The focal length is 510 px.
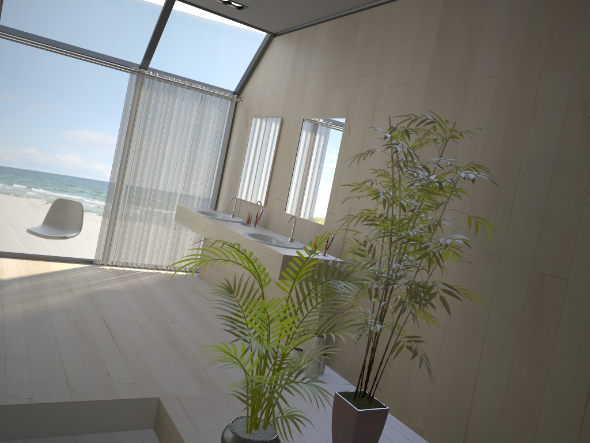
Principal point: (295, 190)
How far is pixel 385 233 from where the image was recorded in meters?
2.64

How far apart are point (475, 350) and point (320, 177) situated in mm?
1939

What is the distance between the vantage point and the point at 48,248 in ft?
47.7

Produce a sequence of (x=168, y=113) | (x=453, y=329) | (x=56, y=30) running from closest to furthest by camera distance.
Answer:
1. (x=453, y=329)
2. (x=168, y=113)
3. (x=56, y=30)

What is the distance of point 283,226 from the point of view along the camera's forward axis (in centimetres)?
459

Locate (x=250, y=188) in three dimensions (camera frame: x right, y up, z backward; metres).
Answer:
(-0.45, 0.03, -5.23)

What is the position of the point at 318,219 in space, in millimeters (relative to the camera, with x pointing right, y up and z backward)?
(190, -233, -4149)

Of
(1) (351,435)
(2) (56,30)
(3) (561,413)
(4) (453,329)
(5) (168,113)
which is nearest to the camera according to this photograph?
(3) (561,413)

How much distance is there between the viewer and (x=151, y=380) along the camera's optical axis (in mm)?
2922

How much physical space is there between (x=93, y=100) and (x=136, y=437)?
1351 centimetres

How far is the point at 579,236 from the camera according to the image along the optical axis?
91.5 inches

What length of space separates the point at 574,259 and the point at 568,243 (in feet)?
0.27

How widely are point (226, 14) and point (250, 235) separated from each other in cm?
228

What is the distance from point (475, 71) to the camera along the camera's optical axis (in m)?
3.00

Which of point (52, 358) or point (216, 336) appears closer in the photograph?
point (52, 358)

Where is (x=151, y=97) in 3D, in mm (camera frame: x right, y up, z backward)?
(-1499, 980, -5341)

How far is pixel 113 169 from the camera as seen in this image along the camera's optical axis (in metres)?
5.27

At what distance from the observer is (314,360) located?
342cm

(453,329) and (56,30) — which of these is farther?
(56,30)

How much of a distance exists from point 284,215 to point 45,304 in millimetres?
2045

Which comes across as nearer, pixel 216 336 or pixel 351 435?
pixel 351 435

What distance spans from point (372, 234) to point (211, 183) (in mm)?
2719

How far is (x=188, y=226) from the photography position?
5139mm
